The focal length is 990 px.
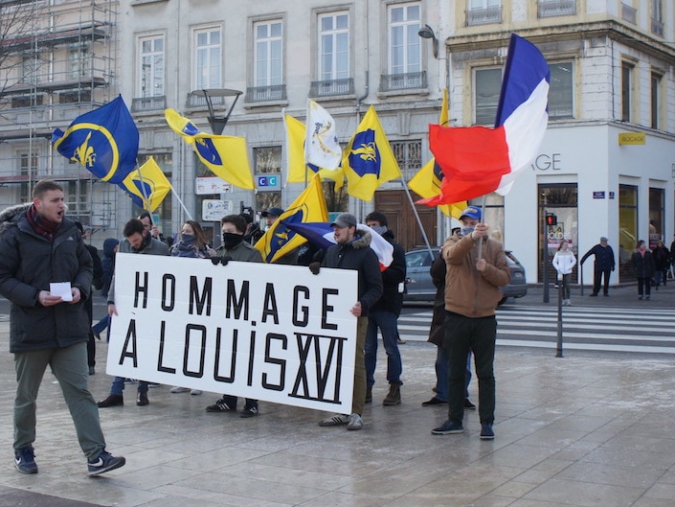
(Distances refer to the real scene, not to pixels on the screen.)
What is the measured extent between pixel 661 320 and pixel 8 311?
13.9 meters

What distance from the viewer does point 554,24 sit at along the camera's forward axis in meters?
28.8

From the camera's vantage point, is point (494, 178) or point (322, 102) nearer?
point (494, 178)

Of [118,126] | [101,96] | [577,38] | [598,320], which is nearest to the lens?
[118,126]

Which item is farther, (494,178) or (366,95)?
(366,95)

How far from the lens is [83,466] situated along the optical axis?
6.71 m

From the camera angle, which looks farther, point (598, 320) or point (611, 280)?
point (611, 280)

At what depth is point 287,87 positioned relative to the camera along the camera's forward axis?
3340cm

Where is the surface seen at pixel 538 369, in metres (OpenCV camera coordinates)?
(2.36, 1.36, 11.59)

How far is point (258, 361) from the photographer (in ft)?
27.6

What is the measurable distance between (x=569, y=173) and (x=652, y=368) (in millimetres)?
18159

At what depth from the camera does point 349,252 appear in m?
8.35

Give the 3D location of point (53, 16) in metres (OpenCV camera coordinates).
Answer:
(-11.00, -9.15, 38.27)

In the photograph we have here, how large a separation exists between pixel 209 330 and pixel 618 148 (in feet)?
75.1

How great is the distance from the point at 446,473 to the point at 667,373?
5531 millimetres

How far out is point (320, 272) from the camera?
8133mm

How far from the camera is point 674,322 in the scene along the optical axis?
59.2 ft

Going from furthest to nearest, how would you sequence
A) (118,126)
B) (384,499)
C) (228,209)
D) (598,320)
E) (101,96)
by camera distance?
(101,96) → (228,209) → (598,320) → (118,126) → (384,499)

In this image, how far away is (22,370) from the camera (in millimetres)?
6443

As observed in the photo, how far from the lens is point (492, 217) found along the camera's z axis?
30228 millimetres

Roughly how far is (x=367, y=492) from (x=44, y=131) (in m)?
34.8

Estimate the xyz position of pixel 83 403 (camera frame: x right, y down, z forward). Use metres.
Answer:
(-1.64, 0.97, 6.40)

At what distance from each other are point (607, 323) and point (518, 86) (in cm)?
1127
